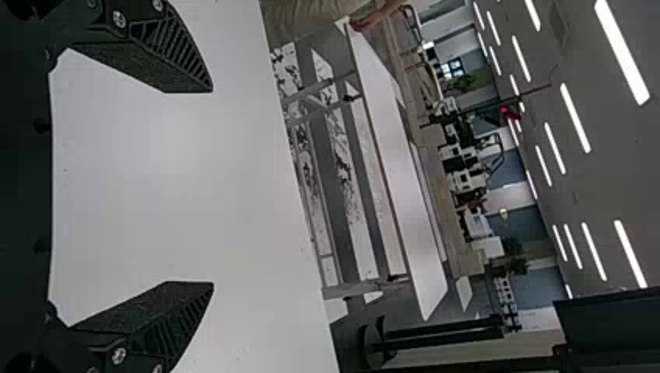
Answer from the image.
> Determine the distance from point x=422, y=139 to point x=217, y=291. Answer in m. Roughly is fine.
I get 6.86 m.
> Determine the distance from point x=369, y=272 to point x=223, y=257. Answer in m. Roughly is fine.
I get 2.49 m.
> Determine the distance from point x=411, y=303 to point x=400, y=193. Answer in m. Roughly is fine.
I get 2.58 m.
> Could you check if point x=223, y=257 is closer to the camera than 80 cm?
Yep
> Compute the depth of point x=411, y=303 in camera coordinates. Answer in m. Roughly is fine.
Looks like 3.57 m.
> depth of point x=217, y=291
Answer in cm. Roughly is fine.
Point x=217, y=291 sits about 41 cm away.
